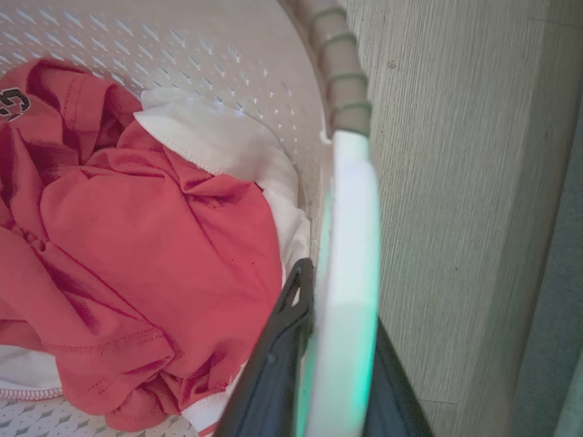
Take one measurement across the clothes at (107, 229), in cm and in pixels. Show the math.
Actual span ≈ 17.7 cm
Edge pixels: (63, 396), (145, 91)
Span in the image = sqrt((145 - 63)^2 + (396 - 91)^2) = 316 px
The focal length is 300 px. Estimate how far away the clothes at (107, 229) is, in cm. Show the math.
Distance from the camera = focal length * actual span / span in the image = 300 * 17.7 / 316 = 16.8 cm
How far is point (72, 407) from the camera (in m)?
0.17
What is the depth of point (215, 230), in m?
0.18
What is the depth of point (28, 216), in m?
0.17
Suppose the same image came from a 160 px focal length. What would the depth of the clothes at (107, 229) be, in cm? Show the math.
Distance from the camera = focal length * actual span / span in the image = 160 * 17.7 / 316 = 9.0 cm
